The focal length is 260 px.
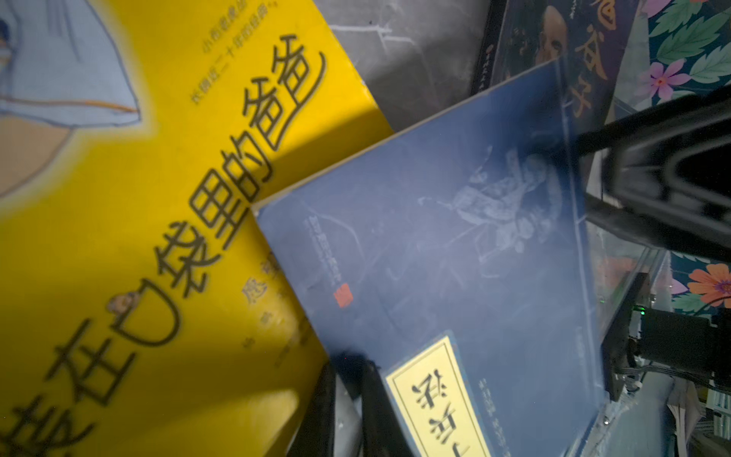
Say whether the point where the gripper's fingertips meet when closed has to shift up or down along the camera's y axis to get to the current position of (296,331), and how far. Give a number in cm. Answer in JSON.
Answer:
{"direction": "up", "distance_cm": 2.0}

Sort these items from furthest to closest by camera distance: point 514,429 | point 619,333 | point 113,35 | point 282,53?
1. point 619,333
2. point 514,429
3. point 282,53
4. point 113,35

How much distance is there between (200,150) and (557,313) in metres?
0.18

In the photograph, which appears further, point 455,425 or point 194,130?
point 455,425

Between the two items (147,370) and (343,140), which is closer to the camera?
(147,370)

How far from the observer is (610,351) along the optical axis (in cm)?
30.1

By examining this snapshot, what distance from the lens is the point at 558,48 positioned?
0.19m

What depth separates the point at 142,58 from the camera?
6.4 centimetres

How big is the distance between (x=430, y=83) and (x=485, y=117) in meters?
0.06

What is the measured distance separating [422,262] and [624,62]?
459mm

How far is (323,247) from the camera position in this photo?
81 millimetres

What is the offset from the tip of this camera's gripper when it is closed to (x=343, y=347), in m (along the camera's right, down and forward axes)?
(-0.001, -0.013, -0.006)

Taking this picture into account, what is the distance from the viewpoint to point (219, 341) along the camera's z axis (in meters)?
0.07

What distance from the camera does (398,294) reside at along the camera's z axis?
3.73 inches

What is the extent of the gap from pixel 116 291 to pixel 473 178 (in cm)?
11.7

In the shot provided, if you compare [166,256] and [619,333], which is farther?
[619,333]

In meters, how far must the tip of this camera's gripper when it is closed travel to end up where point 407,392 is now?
0.03

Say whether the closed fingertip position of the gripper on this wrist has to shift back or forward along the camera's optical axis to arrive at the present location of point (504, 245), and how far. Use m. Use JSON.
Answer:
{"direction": "forward", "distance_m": 0.019}

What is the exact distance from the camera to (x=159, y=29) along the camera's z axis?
0.07 meters

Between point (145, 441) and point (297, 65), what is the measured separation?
0.353 ft

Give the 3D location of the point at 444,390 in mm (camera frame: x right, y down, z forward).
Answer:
(41, 64, 110)

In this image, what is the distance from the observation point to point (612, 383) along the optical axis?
0.976 feet

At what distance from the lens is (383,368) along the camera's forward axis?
0.10m

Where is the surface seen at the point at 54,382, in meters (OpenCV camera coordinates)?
(-0.065, 0.031, 0.056)

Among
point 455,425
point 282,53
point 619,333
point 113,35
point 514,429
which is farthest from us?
point 619,333

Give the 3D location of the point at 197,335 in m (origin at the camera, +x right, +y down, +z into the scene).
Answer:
(-0.042, 0.027, 0.070)

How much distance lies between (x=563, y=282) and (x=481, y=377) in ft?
0.22
